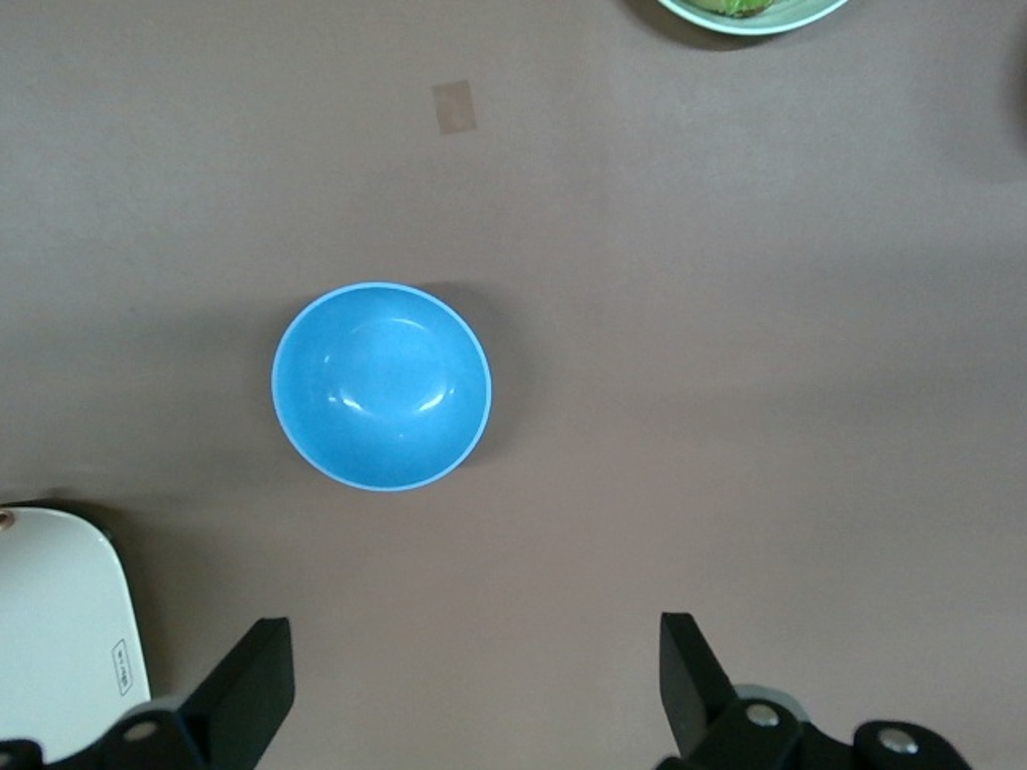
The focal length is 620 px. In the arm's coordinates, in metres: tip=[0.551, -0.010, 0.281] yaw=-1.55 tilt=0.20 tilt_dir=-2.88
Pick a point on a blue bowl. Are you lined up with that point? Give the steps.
Blue bowl: pixel (379, 376)
Spot straight below the gripper: (483, 385)
Offset right in the picture ≈ -0.071 m
Offset up in the picture ≈ -0.003 m
Picture right, in the arm's axes = (cos(yaw), sin(yaw)) = (cos(-1.55), sin(-1.55)) = (0.021, -1.000)
Picture up, in the arm's axes = (-sin(yaw), cos(yaw)) = (1.000, 0.021)
Move = offset right · picture right + offset up · picture up = -0.071 · (0.021, -1.000) + (-0.003) · (1.000, 0.021) = (-0.004, 0.071) m
Goal = tip + move = (0.551, -0.010) + (-0.004, 0.071) = (0.547, 0.061) m
Length of the move = √((-0.004)² + 0.071²) = 0.071 m
Lined up (within 0.02 m)? 0.071 ≥ 0.02, so no
